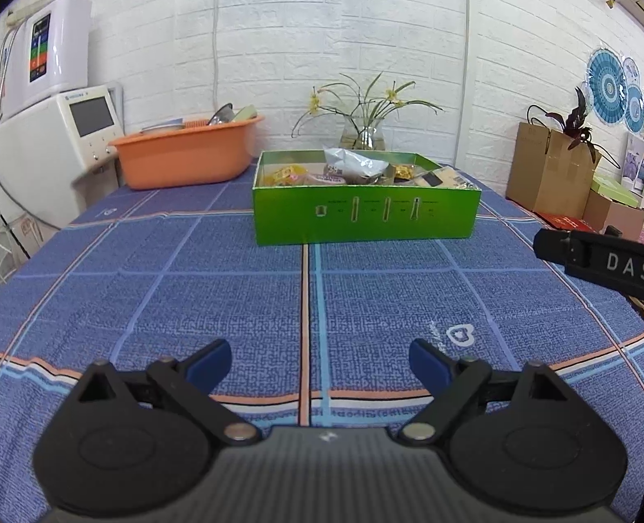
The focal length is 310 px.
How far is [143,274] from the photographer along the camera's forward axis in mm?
284

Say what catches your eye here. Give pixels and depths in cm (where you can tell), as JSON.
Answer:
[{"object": "blue checked tablecloth", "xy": [240, 291], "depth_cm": 26.6}, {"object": "white appliance", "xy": [52, 152]}, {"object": "orange basin", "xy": [187, 154], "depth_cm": 49.5}, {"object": "crinkled silver packet", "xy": [352, 162], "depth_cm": 35.4}, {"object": "green box", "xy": [365, 217], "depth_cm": 33.2}]

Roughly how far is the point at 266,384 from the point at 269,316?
6.5 centimetres

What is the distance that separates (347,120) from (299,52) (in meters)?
0.23

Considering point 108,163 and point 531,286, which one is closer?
point 531,286

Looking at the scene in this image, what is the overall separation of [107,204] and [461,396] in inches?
25.12

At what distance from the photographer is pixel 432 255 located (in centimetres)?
32.6

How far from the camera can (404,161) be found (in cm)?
50.6

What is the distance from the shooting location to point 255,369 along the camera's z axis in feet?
0.63

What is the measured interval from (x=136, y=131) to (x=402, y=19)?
770mm

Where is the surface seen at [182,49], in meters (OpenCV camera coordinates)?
(-0.364, -0.547, 0.581)

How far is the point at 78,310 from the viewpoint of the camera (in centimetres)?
22.6

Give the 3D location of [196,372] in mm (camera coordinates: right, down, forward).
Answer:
(-45, 39, 97)

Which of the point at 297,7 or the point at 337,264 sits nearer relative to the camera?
the point at 337,264

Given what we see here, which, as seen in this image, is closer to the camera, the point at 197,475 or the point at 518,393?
the point at 197,475

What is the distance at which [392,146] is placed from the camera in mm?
756

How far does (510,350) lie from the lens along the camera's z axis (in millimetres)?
202

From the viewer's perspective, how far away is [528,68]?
0.61 meters
